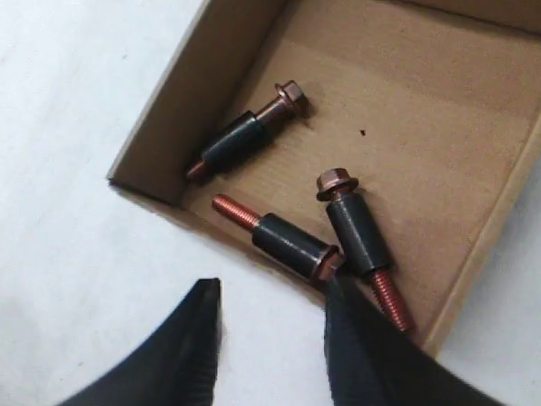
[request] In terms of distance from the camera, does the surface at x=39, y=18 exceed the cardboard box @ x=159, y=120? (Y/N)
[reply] Y
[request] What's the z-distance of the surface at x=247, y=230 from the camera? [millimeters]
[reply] I'd estimate 219 mm.
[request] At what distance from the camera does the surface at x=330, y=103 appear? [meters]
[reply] Roughly 0.222 m from the viewpoint.
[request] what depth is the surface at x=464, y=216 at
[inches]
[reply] About 7.5 in.
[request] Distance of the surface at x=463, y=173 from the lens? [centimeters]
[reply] Looks like 19.4 cm.
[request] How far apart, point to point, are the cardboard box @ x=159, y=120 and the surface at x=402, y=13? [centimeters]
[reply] I get 12.9 cm.
